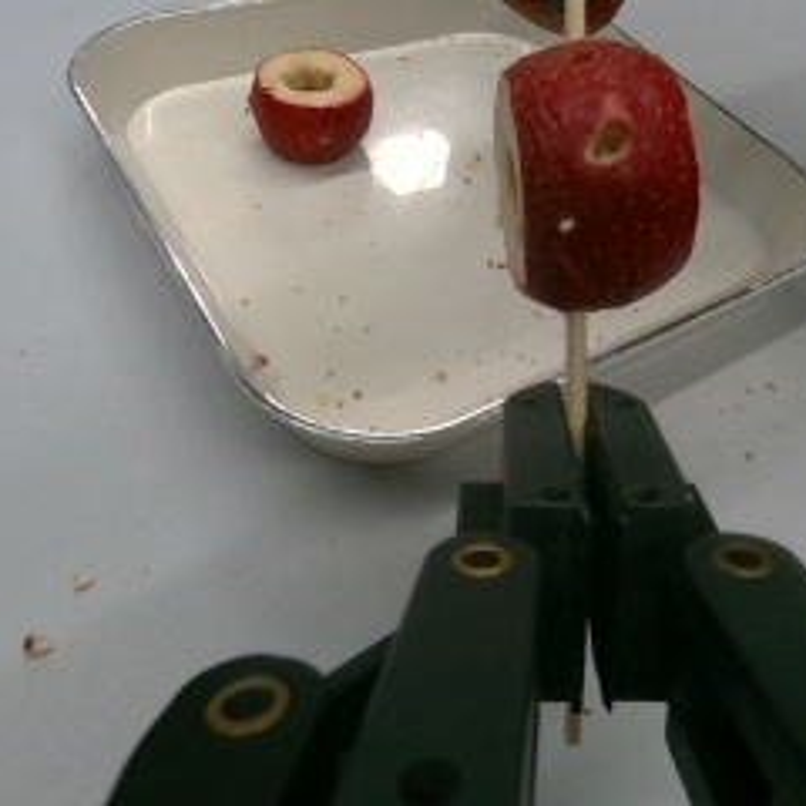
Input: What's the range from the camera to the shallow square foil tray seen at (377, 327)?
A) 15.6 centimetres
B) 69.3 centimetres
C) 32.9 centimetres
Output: A)
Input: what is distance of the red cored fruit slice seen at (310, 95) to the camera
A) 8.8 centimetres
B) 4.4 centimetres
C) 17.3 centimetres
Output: C)
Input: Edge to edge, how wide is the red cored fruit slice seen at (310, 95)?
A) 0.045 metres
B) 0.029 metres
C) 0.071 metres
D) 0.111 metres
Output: B)
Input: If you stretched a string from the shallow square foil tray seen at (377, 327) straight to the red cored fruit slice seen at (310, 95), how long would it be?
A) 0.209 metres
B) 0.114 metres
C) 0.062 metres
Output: C)
